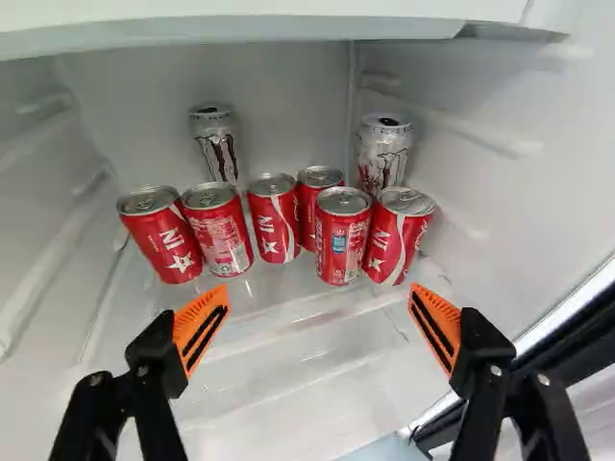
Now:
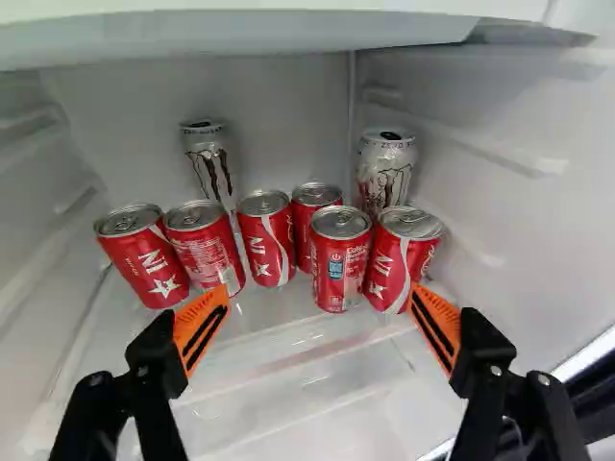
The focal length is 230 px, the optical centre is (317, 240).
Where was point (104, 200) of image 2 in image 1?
[116, 183]
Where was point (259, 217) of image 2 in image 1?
[269, 197]
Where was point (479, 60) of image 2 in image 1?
[470, 52]
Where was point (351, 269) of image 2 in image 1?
[353, 243]
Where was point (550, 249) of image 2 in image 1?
[526, 222]
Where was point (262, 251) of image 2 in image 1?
[271, 229]
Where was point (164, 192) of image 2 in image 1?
[173, 174]
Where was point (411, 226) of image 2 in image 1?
[407, 204]
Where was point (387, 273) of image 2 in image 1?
[385, 247]
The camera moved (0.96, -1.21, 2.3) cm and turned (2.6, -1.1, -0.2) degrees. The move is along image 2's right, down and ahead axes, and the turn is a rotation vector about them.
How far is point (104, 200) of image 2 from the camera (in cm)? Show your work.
Match in image 1: (116, 183)
Lens distortion: small
With the camera's turn undone = (116, 183) rotated by (-2.6, 1.1, 0.2) degrees = (126, 194)
Shift in x = 126 - 104 = 22 px
Pixels from centre = 126 - 317 = -191 px
Depth = (focal length × move right - pixels from centre × move ahead) / shift = (230 × 0.96 - (-191) × 2.3) / 22 = (220.8 - (-439.3)) / 22 = 660.1 / 22 = 30.0 cm
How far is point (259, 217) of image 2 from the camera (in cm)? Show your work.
Match in image 1: (269, 197)
Lens distortion: small
With the camera's turn undone = (269, 197) rotated by (-2.6, 1.1, 0.2) degrees = (274, 208)
Shift in x = 274 - 259 = 15 px
Pixels from centre = 274 - 317 = -43 px
Depth = (focal length × move right - pixels from centre × move ahead) / shift = (230 × 0.96 - (-43) × 2.3) / 15 = (220.8 - (-98.9)) / 15 = 319.7 / 15 = 21.3 cm
